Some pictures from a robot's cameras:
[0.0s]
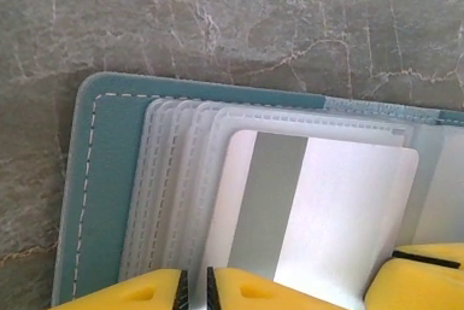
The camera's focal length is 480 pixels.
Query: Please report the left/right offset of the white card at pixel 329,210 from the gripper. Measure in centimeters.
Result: Right by 3.0 centimetres
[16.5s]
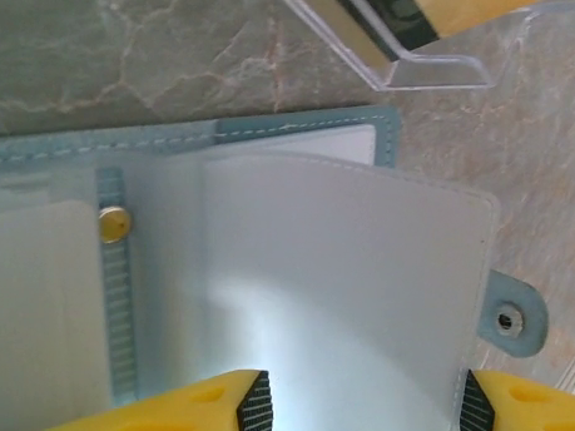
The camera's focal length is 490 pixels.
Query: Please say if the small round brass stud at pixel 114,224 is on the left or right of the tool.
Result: Left
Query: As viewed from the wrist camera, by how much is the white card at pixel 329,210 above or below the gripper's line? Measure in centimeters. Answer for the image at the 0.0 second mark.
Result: Up by 0.5 centimetres
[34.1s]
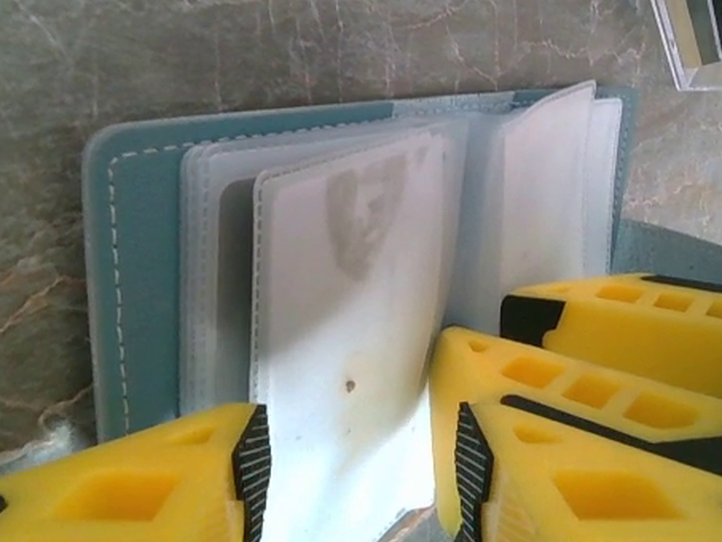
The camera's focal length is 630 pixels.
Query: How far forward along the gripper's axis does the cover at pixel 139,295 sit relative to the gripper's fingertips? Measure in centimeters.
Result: Approx. 0.5 centimetres
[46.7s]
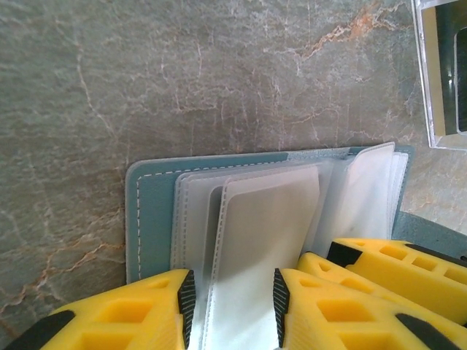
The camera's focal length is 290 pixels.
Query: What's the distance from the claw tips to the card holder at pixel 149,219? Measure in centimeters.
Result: Approx. 3.5 centimetres
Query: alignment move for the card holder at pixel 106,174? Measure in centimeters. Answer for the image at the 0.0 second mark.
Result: Left by 1.7 centimetres and up by 2.3 centimetres
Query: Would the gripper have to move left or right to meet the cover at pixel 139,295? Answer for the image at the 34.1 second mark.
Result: Left
